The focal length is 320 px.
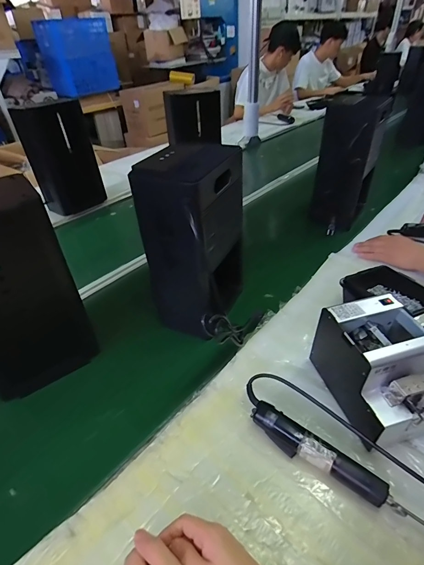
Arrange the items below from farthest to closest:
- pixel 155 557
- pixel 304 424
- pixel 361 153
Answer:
pixel 361 153 → pixel 304 424 → pixel 155 557

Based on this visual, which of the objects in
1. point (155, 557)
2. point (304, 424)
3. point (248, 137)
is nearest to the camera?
point (155, 557)

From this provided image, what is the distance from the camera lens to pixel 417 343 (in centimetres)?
45.0

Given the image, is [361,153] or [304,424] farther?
[361,153]

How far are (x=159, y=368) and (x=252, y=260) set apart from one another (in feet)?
2.490

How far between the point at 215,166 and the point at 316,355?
37.8 cm

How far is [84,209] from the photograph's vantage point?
122.7 centimetres

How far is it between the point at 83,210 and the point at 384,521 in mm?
1227

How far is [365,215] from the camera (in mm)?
1162

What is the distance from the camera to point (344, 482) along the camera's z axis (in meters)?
0.440

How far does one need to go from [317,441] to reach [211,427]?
0.163 m

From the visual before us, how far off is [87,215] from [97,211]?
0.053 metres

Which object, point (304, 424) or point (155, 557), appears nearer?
point (155, 557)

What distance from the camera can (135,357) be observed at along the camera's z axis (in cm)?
74.7

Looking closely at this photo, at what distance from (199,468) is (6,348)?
36.7cm

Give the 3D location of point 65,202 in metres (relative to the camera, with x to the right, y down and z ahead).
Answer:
(-0.535, -0.291, 1.175)

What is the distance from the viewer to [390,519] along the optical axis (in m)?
0.418

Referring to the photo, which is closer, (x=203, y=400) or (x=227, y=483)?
(x=227, y=483)

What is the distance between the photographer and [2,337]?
0.523 metres

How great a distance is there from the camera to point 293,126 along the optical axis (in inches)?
83.69

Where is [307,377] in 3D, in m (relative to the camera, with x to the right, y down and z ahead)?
(0.173, 0.173, 0.585)

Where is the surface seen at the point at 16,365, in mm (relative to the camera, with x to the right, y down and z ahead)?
(-338, 143, 555)

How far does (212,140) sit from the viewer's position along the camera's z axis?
4.243ft
